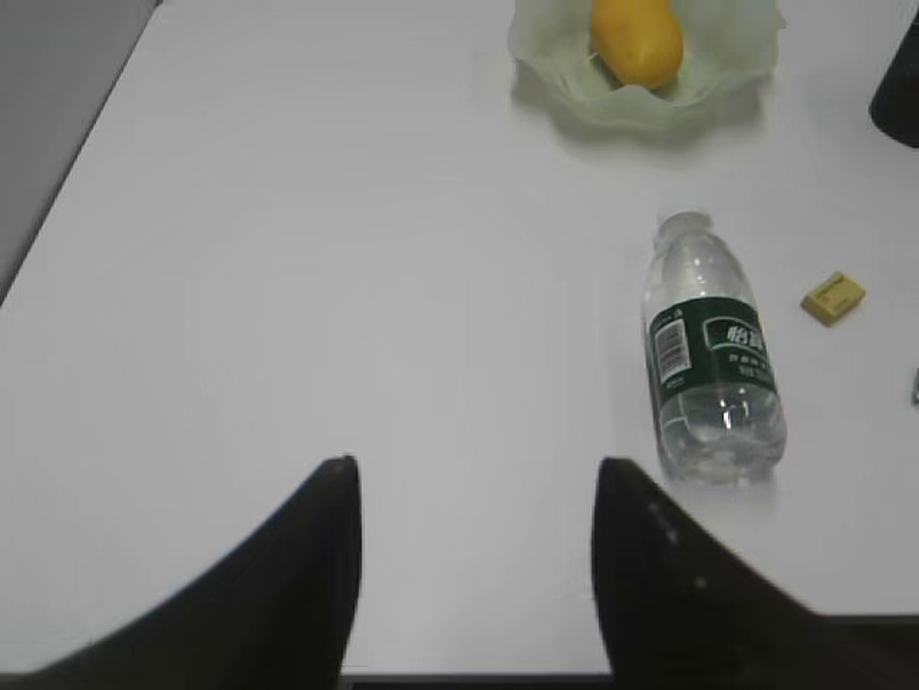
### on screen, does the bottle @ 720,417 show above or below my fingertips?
The bottle @ 720,417 appears above the fingertips in the picture.

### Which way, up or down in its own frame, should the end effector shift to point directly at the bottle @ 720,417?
Move down.

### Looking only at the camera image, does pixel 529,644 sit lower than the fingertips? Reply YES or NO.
YES.

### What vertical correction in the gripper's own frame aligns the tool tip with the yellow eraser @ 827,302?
Move the gripper 7.0cm down.

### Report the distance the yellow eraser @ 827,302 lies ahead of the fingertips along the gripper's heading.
31.3cm from the fingertips.

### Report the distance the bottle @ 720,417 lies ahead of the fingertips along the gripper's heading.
20.9cm from the fingertips.

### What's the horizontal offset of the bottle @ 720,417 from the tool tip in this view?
12.3cm to the right.

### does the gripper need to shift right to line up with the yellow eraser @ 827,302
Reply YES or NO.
YES

